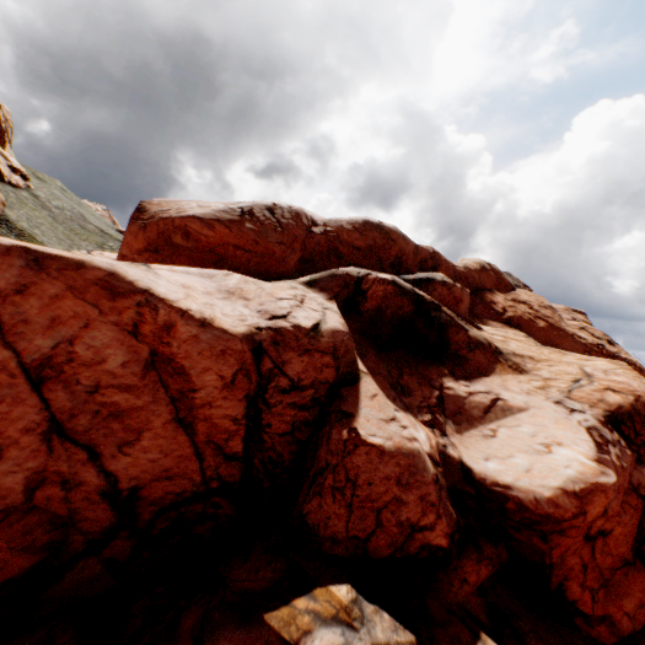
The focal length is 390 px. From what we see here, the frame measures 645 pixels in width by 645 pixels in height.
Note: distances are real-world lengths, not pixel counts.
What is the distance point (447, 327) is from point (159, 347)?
14.4m

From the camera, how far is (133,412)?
13409mm

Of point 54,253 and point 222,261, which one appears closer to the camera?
point 54,253

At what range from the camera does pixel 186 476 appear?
46.6ft

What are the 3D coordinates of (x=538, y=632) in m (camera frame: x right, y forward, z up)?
(7.05, 12.61, -10.07)

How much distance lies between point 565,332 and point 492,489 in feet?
76.4

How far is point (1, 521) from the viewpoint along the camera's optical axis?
11.4 meters

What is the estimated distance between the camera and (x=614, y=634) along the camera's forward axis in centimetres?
1310

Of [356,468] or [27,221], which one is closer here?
[356,468]

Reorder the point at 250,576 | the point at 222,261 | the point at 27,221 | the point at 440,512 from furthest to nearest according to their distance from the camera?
the point at 27,221 > the point at 222,261 > the point at 440,512 > the point at 250,576

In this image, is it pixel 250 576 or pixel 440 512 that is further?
pixel 440 512

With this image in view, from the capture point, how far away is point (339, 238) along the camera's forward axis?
25917mm

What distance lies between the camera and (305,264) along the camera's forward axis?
25.6 meters

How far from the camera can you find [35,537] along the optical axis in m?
11.6

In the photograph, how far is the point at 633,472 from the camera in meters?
15.5

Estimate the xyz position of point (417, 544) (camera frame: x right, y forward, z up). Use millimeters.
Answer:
(3011, 12365, -7047)

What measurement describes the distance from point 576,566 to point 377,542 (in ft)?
23.6

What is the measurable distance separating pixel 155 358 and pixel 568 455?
15060 mm

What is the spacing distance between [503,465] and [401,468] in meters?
4.13

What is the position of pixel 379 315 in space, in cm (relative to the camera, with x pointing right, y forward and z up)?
(303, 2087, 39)

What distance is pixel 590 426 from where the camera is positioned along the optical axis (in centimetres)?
1594

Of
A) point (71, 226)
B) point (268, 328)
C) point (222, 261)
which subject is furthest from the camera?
point (71, 226)

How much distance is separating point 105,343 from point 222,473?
20.5 feet
